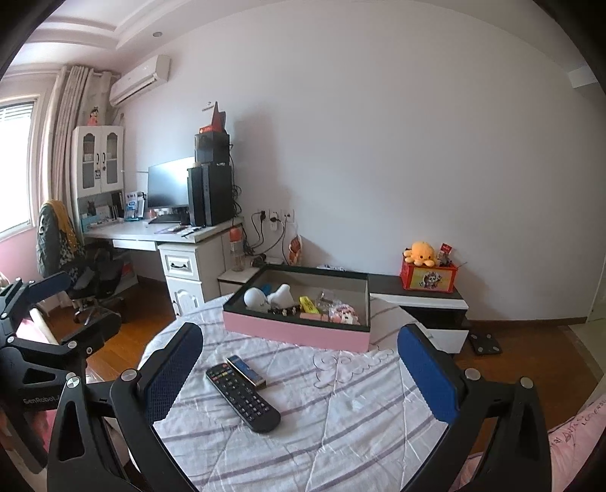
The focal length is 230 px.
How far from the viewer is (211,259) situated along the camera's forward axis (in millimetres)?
1255

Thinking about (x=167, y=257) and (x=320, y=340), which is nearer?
(x=320, y=340)

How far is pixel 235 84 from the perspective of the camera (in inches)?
50.42

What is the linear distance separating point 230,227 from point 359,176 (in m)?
0.859

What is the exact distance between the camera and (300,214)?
1.467 metres

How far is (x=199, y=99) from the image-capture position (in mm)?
1375

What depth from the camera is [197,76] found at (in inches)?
51.55

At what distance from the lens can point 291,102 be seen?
125.1cm

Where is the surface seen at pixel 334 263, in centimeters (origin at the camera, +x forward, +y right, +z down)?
(151.5, 23.7, 2.6)

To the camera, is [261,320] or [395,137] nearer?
[261,320]

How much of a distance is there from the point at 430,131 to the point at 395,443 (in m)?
1.512

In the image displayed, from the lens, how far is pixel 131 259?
79.41 inches

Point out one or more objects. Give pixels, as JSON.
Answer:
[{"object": "window", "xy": [15, 167]}]

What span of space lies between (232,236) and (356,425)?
121.2cm

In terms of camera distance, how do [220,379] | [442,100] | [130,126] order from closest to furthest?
[220,379] < [442,100] < [130,126]

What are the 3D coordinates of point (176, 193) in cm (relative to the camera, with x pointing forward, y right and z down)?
(147.1, -87.6, -47.2)

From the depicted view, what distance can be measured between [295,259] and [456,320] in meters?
1.053

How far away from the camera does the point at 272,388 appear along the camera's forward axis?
30.6cm
